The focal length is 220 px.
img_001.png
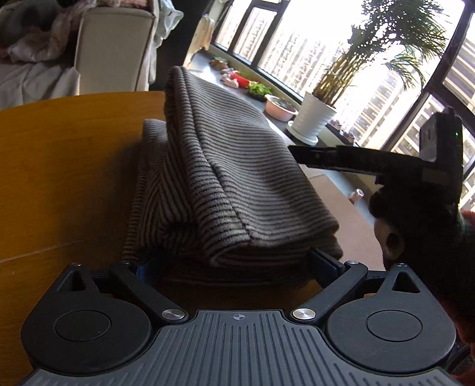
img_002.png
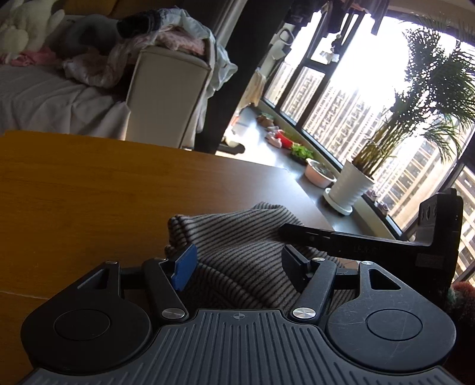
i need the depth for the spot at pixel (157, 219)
Roughly 9.1in from the viewpoint.
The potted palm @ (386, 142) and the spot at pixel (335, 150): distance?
It's about 36.7in.
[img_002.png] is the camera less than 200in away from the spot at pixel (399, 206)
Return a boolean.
true
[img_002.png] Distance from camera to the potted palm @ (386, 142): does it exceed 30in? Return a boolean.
true
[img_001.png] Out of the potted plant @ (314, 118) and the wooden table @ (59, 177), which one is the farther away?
I think the potted plant.
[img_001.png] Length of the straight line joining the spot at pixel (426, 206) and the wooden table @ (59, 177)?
They're about 13.0in apart.
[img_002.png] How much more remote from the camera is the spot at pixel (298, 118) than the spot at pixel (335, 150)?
Close to 22.4in.
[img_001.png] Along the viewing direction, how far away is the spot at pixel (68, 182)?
Approximately 6.3in.
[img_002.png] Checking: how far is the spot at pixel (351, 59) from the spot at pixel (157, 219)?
Approximately 114.5in.
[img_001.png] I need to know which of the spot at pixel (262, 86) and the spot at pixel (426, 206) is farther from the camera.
Farther: the spot at pixel (262, 86)
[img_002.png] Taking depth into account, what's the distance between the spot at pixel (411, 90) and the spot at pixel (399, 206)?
40.3in
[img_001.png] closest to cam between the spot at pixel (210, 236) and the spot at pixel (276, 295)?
The spot at pixel (210, 236) is the nearer one.
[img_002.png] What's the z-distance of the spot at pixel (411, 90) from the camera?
Depth: 49.5in.
